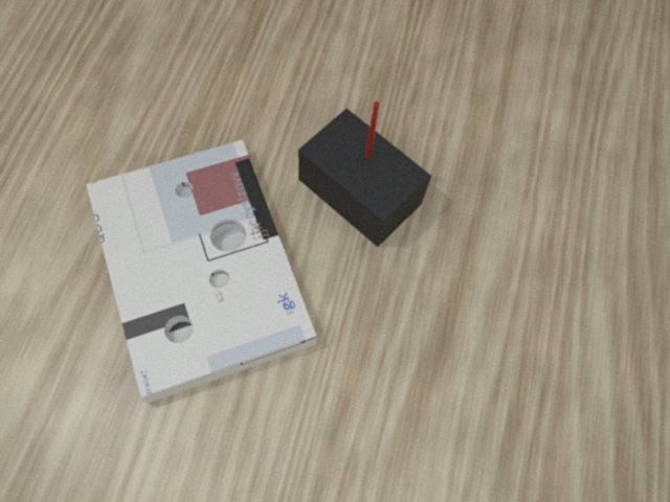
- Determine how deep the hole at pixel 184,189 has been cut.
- 9mm
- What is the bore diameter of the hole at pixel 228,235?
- 28mm
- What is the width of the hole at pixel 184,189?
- 14mm
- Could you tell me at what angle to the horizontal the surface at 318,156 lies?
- 1°
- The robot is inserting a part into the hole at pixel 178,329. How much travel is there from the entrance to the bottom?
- 14mm
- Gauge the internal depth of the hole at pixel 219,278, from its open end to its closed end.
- 9mm
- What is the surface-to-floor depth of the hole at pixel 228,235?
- 18mm
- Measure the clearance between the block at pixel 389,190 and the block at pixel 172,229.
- 35mm
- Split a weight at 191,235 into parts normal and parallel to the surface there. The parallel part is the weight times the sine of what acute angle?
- 0°
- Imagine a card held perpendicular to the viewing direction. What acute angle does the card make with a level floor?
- 24°
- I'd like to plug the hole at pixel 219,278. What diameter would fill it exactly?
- 15mm
